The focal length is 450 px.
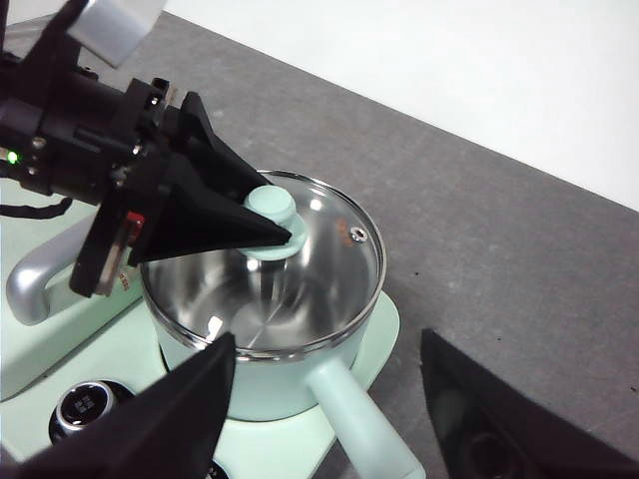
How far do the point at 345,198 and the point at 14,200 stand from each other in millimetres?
277

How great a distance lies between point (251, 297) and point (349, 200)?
10.3 cm

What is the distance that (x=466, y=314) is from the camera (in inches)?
18.20

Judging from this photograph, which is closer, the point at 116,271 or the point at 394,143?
the point at 116,271

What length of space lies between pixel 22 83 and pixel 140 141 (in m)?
0.050

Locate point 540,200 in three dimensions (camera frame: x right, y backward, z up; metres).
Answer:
(0.287, -0.609, 0.051)

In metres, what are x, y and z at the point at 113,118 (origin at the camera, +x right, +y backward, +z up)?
(-0.096, -0.203, 0.054)

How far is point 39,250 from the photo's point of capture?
0.297 metres

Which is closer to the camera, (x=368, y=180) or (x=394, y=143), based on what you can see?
(x=368, y=180)

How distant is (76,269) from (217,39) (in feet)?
2.427

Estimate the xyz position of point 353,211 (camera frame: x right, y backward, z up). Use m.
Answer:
(0.020, -0.332, 0.020)

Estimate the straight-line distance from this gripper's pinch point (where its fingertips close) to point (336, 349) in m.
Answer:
0.150

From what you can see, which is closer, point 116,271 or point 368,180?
point 116,271

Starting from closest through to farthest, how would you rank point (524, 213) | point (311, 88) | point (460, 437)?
point (460, 437)
point (524, 213)
point (311, 88)

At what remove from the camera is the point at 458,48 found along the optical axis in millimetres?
626

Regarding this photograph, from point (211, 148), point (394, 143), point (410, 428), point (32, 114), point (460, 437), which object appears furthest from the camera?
point (394, 143)

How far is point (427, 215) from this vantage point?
22.12 inches

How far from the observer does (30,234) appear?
1.155ft

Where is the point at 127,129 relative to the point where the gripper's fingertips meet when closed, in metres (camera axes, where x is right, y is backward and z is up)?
(-0.091, -0.079, 0.078)

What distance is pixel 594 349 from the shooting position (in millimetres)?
450

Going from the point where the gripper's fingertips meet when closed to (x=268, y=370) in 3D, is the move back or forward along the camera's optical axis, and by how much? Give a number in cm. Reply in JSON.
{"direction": "forward", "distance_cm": 13.3}

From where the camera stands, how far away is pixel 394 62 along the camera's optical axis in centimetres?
69.2

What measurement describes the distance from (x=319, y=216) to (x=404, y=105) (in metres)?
0.461

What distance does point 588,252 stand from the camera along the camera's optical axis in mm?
547

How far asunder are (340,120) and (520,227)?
0.304m

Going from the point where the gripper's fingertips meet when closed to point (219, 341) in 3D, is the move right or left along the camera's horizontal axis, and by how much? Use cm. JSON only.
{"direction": "left", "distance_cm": 2.8}

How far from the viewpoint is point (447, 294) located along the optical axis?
478mm
